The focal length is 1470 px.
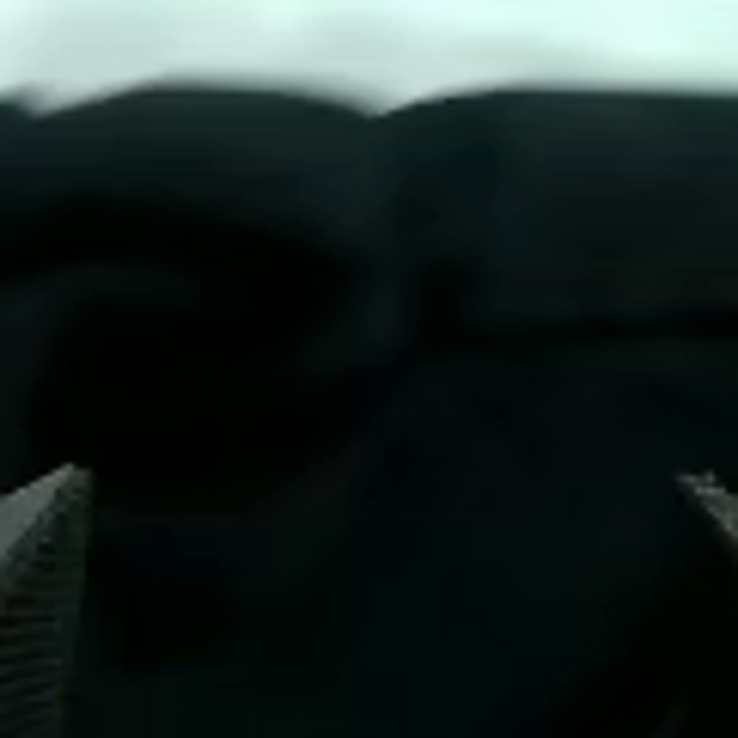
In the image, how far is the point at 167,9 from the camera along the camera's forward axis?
1.245 ft

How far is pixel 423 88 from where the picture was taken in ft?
1.39

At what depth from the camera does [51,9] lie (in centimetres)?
36.2

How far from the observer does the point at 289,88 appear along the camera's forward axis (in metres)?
0.40

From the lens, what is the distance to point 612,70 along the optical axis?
46.6 cm

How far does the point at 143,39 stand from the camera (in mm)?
375
